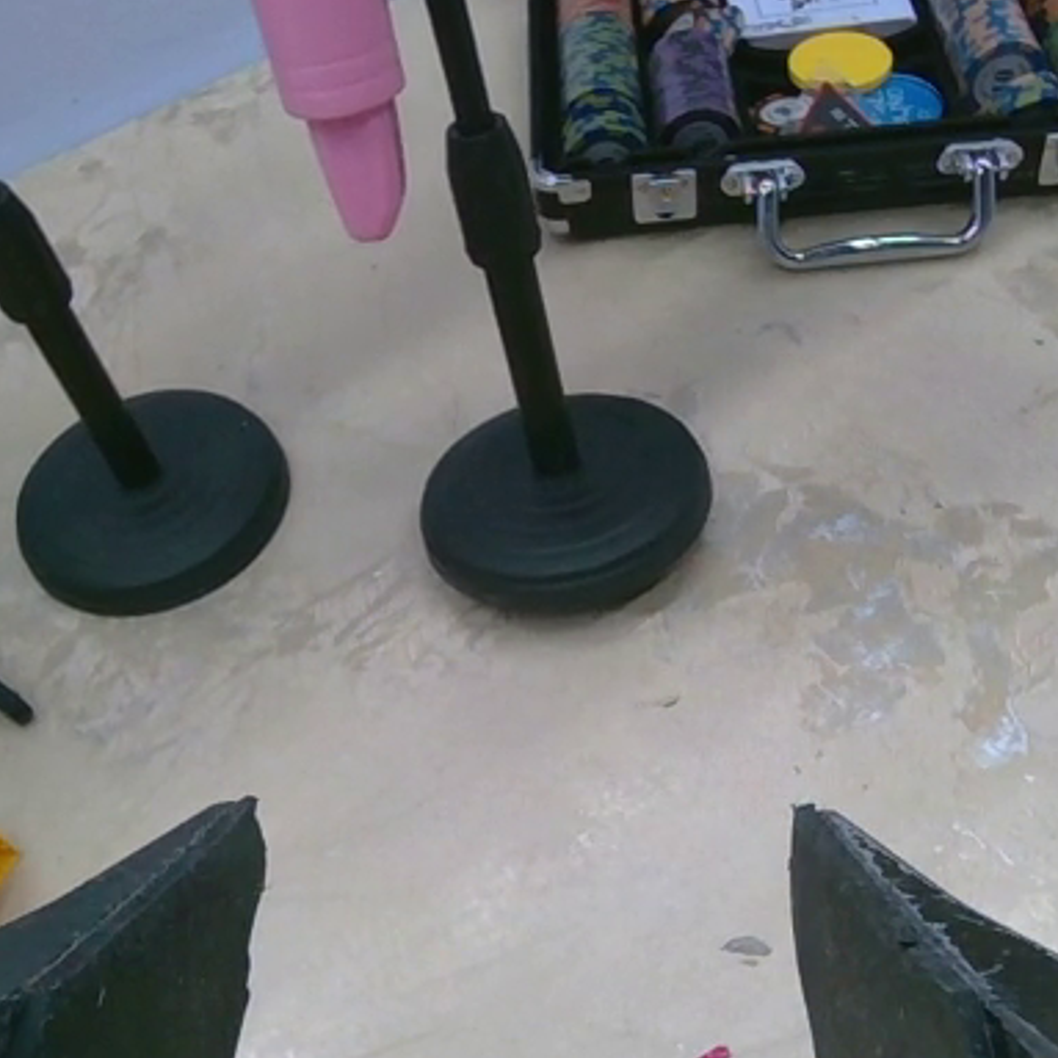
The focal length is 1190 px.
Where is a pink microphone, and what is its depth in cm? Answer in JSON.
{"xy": [324, 12], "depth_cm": 27.3}
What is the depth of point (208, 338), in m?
0.543
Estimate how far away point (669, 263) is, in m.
0.544
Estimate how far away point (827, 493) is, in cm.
46.0
